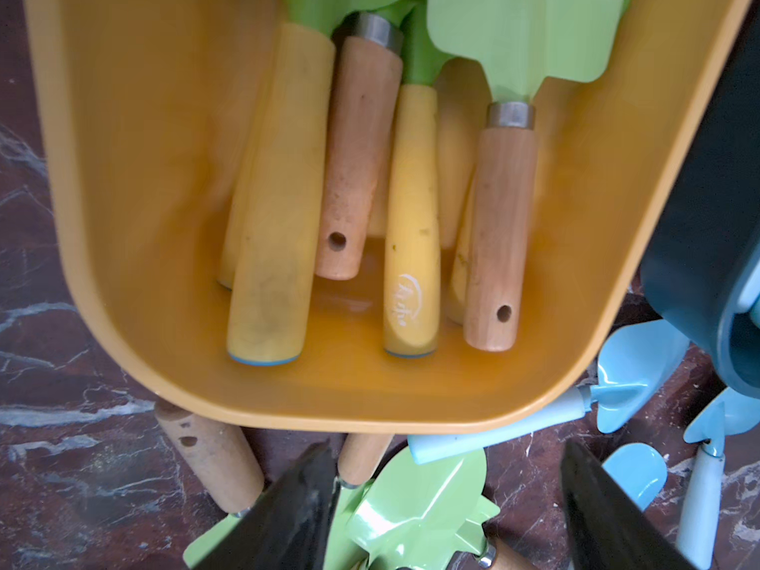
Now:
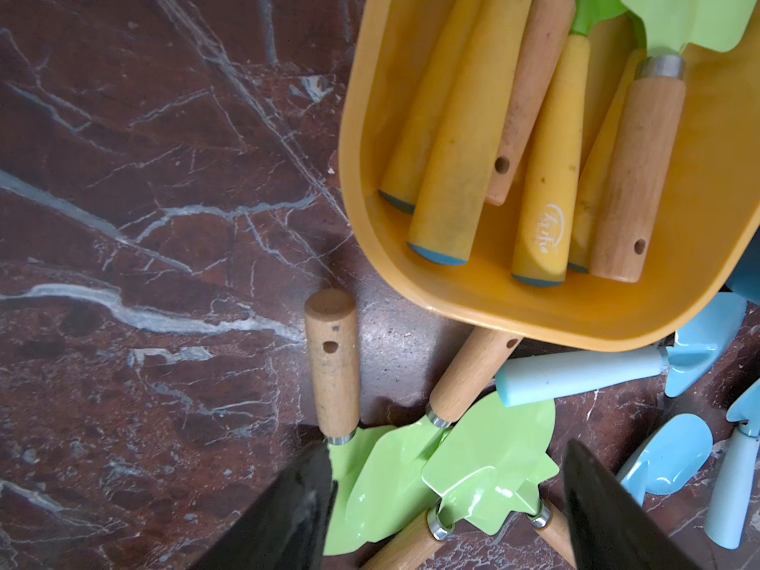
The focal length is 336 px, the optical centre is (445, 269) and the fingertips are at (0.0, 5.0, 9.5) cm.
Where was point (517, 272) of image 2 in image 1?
[385, 345]
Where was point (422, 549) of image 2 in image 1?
out of view
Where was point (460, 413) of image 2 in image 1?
[367, 476]
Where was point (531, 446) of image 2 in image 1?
[462, 491]
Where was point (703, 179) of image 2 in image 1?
[583, 223]
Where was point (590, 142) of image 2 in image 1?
[467, 187]
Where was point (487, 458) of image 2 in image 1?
[411, 510]
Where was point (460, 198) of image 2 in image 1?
[263, 298]
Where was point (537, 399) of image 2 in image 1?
[449, 454]
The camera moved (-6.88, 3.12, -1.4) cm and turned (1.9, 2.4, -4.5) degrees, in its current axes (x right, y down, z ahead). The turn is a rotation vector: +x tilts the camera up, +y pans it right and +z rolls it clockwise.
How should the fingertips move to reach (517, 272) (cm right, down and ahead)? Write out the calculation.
Match in image 1: (385, 345)
Lens distortion: small
Corrected for the turn = (385, 345) rotated by (-1.9, -2.4, 4.5) degrees = (363, 352)
Shift in x = 363 - 517 = -154 px
Pixels from centre = 363 - 445 = -82 px
Depth = (focal length * move right - pixels from centre * move ahead) / shift = (336 * (-6.88) - (-82) * (-1.4)) / (-154) = (-2311.68 - 114.8) / (-154) = -2426.48 / (-154) = 15.8 cm
Right of the camera = (x - centre x) * depth / focal length = (517 - 445) * 15.8 / 336 = 3.4 cm
Down from the camera = (y - centre y) * depth / focal length = (272 - 269) * 15.8 / 336 = 0.1 cm
From the fingertips = (right, down, depth) - fingertips = (3.4, 0.1, 15.8) - (0.0, 5.0, 9.5) = (3.4, -4.9, 6.3) cm
Is that point where the fingertips would close? no
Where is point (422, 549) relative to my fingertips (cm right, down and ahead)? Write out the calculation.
Match in image 1: out of view, so can't triangulate
Depth ≈ 22.5 cm
Right of the camera ≈ -1.5 cm
Down from the camera ≈ 17.6 cm
From the fingertips = (right, down, depth) - fingertips = (-1.5, 17.6, 22.5) - (0.0, 5.0, 9.5) = (-1.5, 12.6, 13.0) cm
Is that point where the fingertips would close? no
